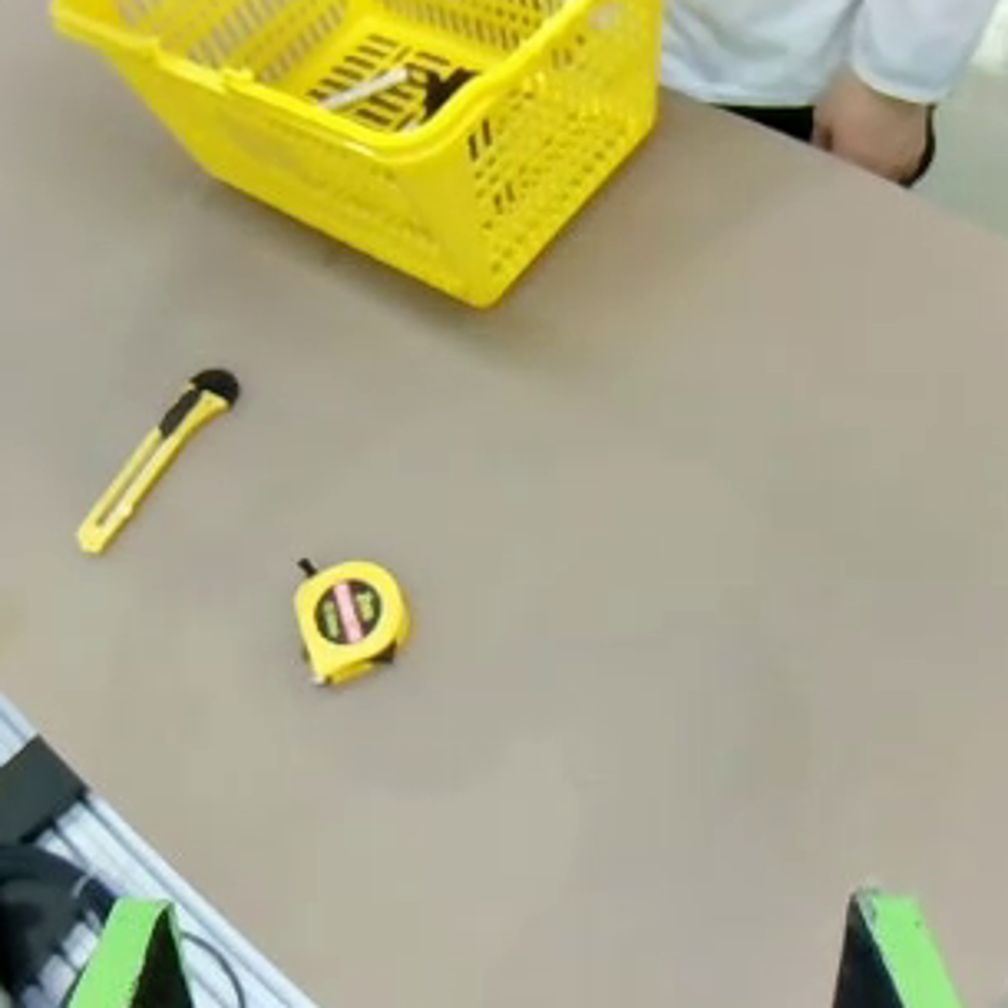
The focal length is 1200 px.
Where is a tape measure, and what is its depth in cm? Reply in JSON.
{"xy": [345, 613], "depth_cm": 64.6}
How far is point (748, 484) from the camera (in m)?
0.653
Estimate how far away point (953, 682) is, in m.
0.582
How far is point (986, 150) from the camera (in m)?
1.869
